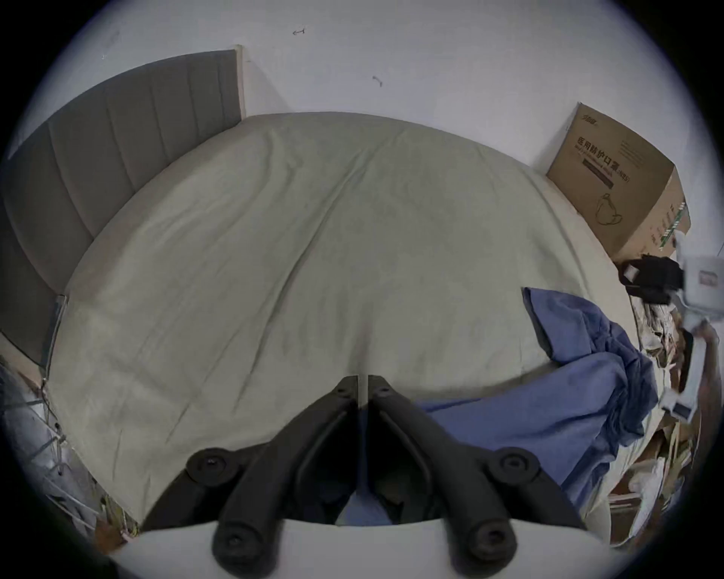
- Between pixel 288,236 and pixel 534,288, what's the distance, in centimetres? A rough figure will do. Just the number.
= 32
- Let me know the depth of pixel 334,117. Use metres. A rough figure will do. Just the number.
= 0.61
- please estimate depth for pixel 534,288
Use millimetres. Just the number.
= 229
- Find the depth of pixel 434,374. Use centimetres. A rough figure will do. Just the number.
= 16
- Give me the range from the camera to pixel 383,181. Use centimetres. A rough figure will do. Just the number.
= 32
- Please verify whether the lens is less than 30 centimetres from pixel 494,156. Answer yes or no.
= No.
